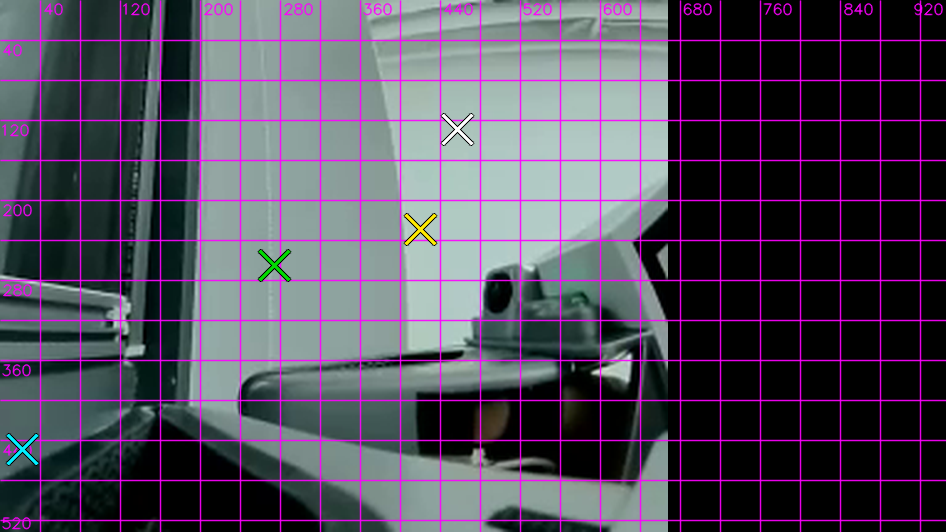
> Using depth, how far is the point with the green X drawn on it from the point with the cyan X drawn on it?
355 mm
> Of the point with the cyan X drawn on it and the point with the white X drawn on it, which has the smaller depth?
The point with the cyan X drawn on it
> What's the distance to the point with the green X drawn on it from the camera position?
412 mm
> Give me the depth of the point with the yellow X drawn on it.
2024 mm
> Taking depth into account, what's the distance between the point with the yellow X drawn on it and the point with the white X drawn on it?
600 mm
